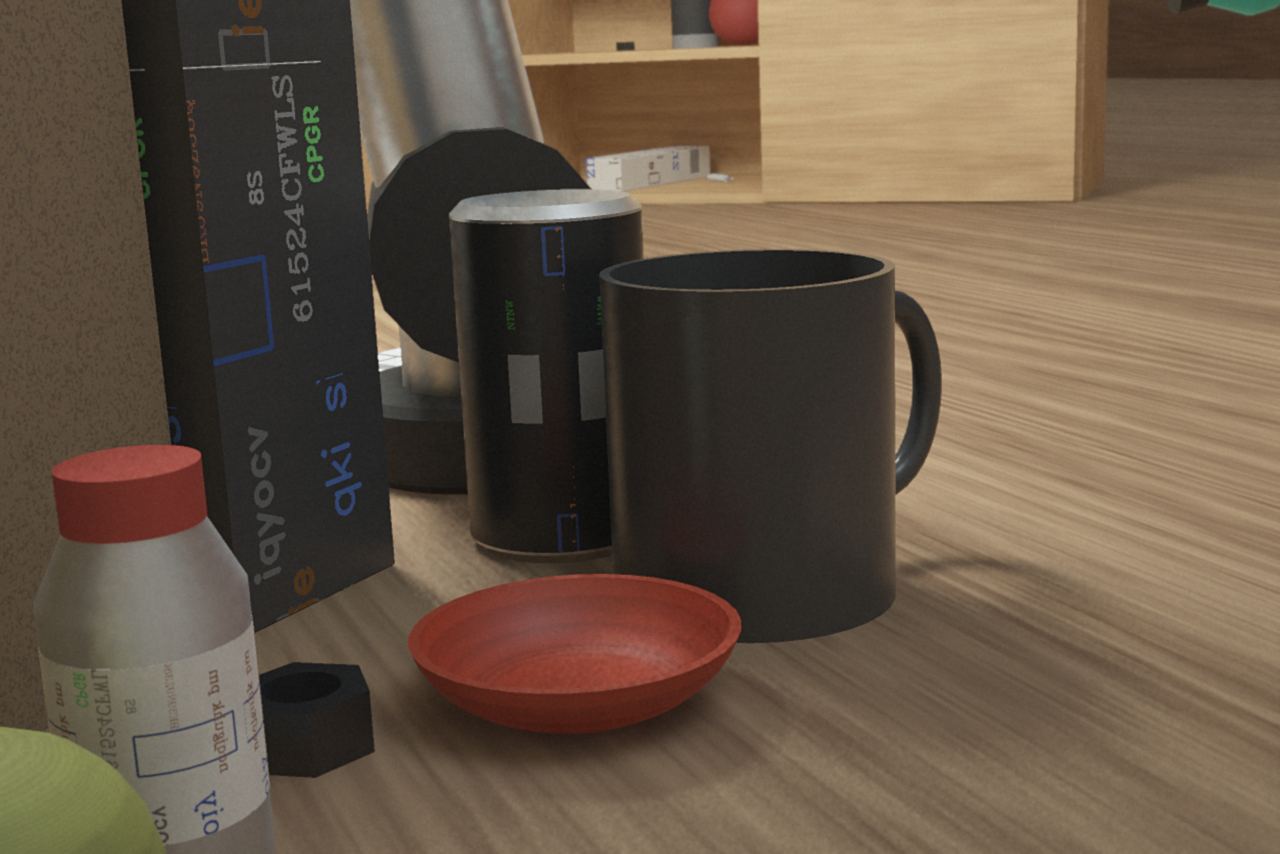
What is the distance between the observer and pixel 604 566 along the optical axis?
54.9 centimetres

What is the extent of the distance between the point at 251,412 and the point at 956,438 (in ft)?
1.08

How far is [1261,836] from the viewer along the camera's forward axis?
1.150 ft

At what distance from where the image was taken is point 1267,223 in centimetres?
137.1

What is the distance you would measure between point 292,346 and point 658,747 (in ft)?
0.60

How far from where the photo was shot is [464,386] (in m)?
0.56

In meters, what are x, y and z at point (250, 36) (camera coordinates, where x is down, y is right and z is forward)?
(-0.115, -0.115, 0.476)

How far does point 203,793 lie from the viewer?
1.105 ft

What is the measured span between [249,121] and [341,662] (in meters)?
0.16

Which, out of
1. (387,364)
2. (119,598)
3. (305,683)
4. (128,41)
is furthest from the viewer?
(387,364)

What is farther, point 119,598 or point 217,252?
point 217,252

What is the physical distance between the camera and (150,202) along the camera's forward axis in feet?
1.54

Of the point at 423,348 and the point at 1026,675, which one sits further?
the point at 423,348

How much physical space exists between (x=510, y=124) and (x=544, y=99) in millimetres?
1308

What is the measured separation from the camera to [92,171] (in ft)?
1.45

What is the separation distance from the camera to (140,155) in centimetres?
46.9

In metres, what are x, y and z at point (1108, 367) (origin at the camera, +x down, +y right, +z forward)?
(-0.031, 0.241, 0.830)
